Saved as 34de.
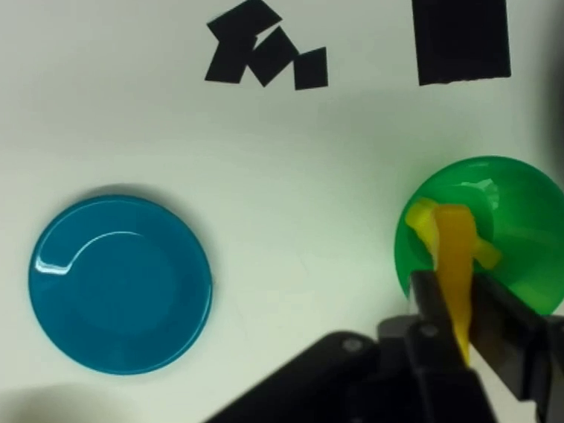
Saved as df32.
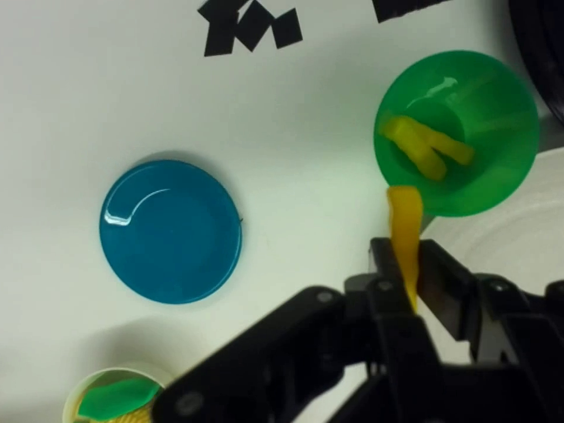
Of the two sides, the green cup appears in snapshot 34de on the right.
